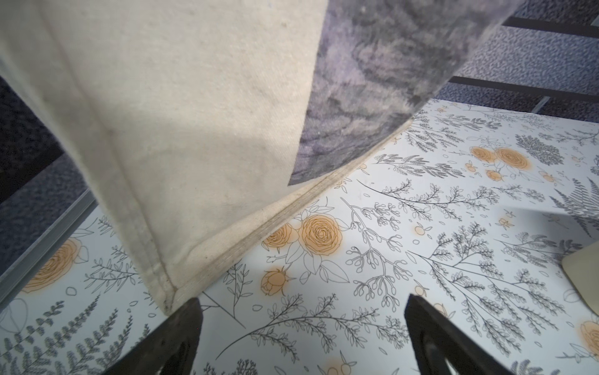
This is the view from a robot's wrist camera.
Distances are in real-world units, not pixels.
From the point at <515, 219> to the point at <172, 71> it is 0.318 m.
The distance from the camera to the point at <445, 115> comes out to 0.343 m.
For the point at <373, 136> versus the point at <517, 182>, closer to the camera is the point at <373, 136>.
